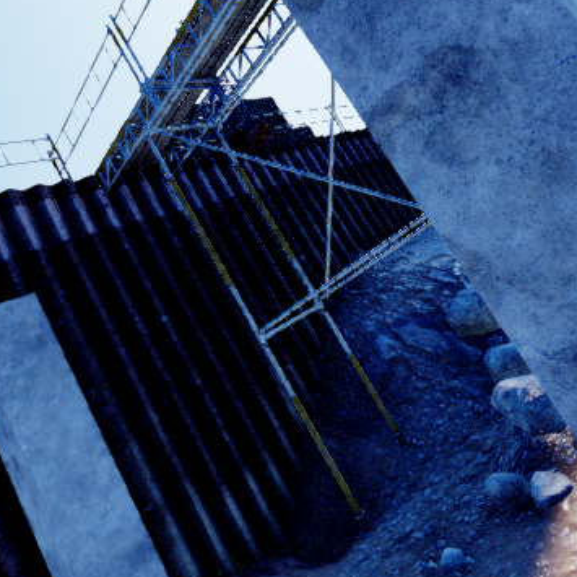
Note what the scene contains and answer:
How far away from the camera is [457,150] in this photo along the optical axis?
53.0 inches

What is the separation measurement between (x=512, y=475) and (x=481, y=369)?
13.4ft

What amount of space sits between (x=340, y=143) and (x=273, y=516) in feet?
35.0

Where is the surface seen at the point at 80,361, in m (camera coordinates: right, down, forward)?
(-3.35, 1.09, 9.04)

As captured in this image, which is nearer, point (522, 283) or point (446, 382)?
point (522, 283)

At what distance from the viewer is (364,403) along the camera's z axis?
1080 cm

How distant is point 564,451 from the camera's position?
571cm

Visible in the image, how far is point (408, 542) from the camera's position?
6.84m

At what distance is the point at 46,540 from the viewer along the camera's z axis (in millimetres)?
4921

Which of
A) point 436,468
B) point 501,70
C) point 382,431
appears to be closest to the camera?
point 501,70

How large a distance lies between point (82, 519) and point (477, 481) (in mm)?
4621

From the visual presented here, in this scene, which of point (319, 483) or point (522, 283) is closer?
point (522, 283)

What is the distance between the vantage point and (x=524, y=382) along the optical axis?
21.3 ft

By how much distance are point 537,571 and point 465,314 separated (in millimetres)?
5873

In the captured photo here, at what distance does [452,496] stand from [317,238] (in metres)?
7.63

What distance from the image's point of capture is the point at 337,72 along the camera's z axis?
1509mm

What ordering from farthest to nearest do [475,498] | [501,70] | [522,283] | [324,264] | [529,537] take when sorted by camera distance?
[324,264]
[475,498]
[529,537]
[522,283]
[501,70]

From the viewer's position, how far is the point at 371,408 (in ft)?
34.9

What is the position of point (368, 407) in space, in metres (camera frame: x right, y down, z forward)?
(1.60, 2.23, 10.70)

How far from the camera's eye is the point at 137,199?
35.9 feet

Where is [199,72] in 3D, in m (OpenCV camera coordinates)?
(-1.59, -3.89, 8.88)

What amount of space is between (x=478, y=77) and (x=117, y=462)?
28.9ft

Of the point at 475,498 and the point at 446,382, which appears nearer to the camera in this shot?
the point at 475,498
